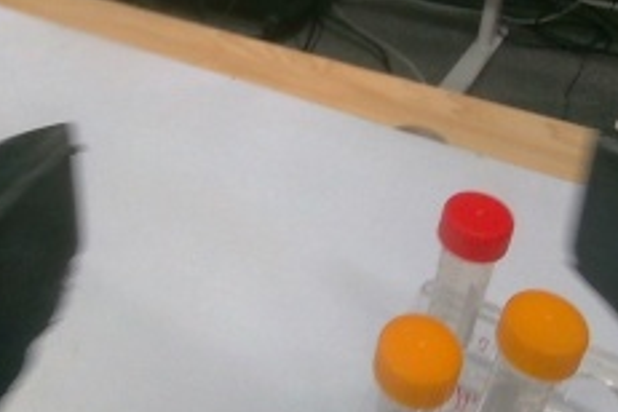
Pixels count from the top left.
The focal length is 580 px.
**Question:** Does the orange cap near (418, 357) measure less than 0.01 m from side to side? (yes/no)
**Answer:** No.

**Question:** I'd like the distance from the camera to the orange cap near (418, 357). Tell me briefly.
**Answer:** 0.141 m.

